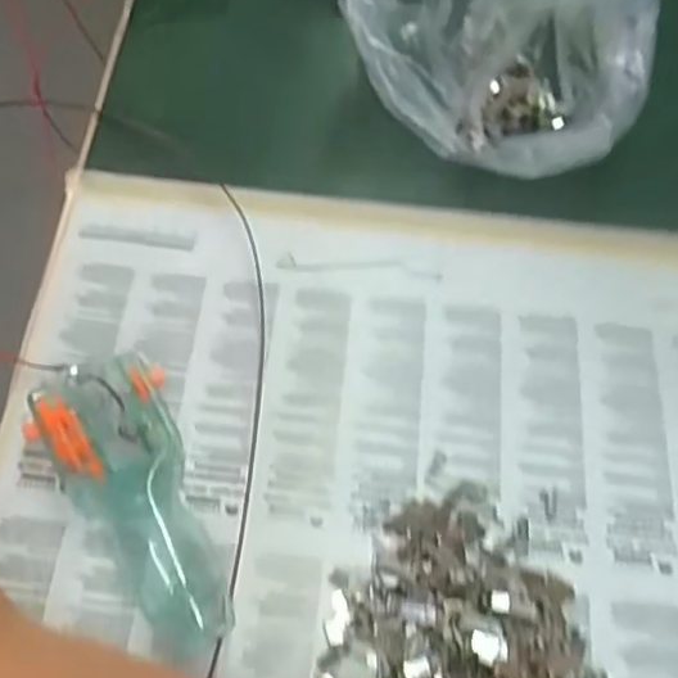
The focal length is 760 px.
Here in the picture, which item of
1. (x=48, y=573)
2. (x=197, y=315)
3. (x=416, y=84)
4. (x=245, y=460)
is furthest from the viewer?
(x=416, y=84)

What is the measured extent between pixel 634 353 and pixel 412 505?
13.2 centimetres

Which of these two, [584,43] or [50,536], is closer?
[50,536]

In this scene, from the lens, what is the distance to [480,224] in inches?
15.62

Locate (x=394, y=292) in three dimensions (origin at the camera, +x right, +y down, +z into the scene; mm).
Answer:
(26, -22, 372)

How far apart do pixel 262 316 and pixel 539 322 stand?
0.130 metres

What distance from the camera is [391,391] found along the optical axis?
34.1 cm

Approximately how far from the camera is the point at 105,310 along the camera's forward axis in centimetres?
35.1

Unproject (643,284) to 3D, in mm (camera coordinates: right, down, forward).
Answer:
(144, -25, 381)

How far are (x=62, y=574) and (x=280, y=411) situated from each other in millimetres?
113

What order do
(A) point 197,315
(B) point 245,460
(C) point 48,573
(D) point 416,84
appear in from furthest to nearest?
1. (D) point 416,84
2. (A) point 197,315
3. (B) point 245,460
4. (C) point 48,573

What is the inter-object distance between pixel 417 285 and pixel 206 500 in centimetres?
14.6

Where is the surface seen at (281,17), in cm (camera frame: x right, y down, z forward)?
(-3.6, -19.3, 48.2)

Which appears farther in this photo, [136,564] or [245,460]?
[245,460]

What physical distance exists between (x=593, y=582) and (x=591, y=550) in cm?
1.3

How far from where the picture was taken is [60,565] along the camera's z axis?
289mm

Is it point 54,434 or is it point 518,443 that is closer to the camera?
point 54,434

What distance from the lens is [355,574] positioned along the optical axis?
0.971ft

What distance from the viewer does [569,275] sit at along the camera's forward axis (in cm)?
38.3

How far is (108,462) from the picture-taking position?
290mm

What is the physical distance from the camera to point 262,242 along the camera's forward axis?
38.0cm

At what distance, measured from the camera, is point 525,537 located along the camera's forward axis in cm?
31.3

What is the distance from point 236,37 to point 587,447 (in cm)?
32.4
